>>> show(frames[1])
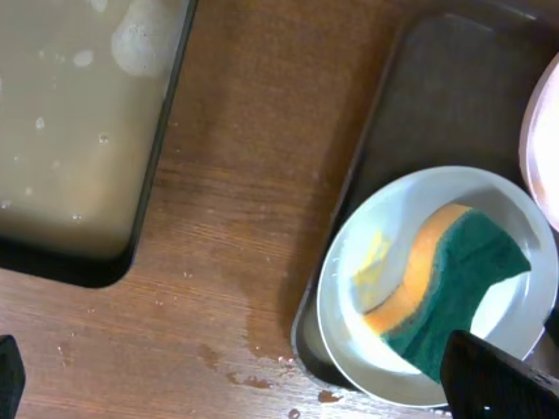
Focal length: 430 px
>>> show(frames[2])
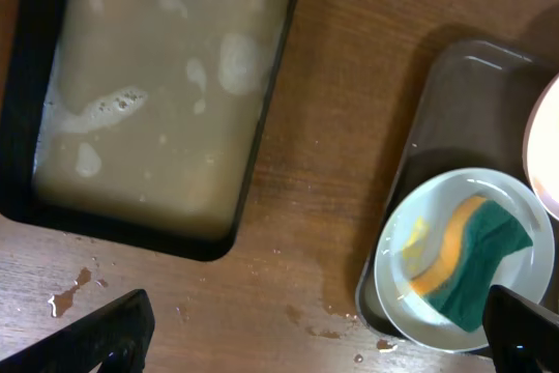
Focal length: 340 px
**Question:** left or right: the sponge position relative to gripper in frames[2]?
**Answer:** Right

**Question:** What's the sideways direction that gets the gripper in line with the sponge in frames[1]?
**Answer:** Right

